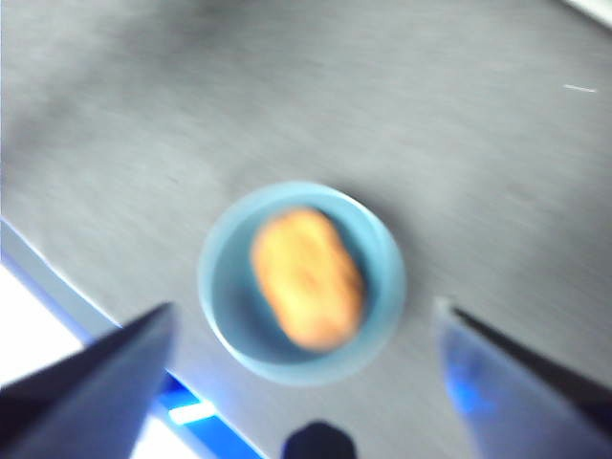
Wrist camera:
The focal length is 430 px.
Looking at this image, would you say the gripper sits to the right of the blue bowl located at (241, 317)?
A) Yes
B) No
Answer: A
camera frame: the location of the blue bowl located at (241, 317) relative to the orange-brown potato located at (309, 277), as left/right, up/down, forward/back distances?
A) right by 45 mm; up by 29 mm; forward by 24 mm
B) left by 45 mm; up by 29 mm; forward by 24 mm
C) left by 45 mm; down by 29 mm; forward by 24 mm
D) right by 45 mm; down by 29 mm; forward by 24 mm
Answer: C
